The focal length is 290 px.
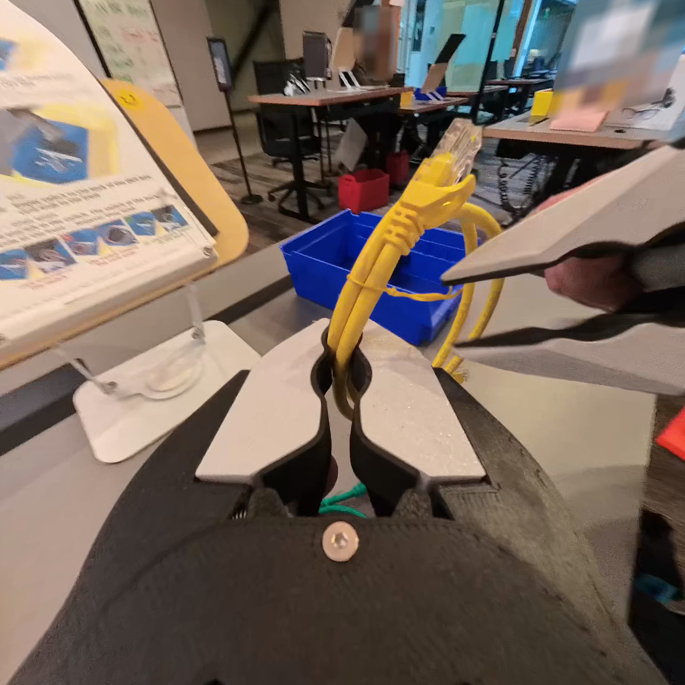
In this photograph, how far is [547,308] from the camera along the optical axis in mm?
513

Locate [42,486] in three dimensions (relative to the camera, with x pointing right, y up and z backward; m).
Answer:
(-0.334, -0.160, -0.320)

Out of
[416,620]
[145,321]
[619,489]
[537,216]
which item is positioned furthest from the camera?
[145,321]

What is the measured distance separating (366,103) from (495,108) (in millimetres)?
3634

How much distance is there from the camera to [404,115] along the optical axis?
2865 millimetres

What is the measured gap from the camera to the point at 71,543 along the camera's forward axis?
11.02 inches

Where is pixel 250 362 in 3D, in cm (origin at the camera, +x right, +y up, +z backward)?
(-14.0, -3.0, -43.9)

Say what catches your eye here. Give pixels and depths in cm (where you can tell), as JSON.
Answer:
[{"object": "thin yellow tie", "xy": [419, 295]}, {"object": "clear stand", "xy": [171, 377]}, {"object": "coiled yellow ethernet cord", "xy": [374, 259]}, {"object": "clear plug", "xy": [458, 146]}, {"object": "grey table", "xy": [537, 407], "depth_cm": 36.7}, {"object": "blue bin", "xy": [333, 255]}]

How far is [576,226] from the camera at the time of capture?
7.9cm

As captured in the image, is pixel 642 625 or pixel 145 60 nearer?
pixel 642 625

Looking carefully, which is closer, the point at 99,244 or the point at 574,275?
the point at 574,275

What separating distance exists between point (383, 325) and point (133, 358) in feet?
1.305

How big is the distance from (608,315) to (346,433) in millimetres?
298

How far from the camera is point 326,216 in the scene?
2703 mm

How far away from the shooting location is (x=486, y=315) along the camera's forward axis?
167mm

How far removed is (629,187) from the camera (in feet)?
0.253

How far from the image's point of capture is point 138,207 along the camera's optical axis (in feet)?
1.037

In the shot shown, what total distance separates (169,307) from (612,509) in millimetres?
699
